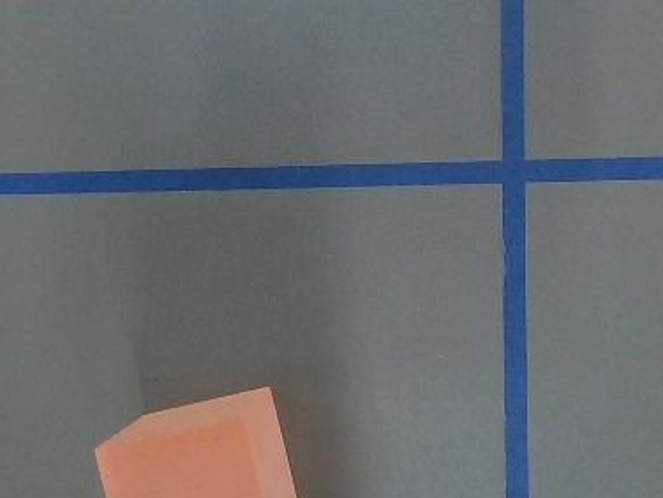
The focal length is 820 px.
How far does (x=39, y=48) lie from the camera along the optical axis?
375 mm

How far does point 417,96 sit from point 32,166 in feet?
0.585

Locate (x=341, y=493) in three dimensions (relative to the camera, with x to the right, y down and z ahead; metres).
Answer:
(0.004, 0.110, 0.368)

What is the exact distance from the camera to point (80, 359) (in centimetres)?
37.6

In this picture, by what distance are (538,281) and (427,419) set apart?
0.258 feet

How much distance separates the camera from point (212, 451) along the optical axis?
308 mm

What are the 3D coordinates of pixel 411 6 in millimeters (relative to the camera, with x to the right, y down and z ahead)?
(35, -107, 361)

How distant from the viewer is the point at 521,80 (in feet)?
1.176

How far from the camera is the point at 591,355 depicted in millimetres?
359

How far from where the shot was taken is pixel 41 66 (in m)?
0.375

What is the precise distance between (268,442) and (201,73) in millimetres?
165

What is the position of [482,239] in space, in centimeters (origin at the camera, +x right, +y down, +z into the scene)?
(6.7, -0.4, 36.2)

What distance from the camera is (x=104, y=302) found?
37.5 centimetres

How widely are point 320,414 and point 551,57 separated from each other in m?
0.188

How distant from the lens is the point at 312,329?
368mm

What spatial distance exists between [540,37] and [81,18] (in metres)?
0.206

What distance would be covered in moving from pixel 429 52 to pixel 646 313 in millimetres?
149

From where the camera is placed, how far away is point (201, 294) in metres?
0.372
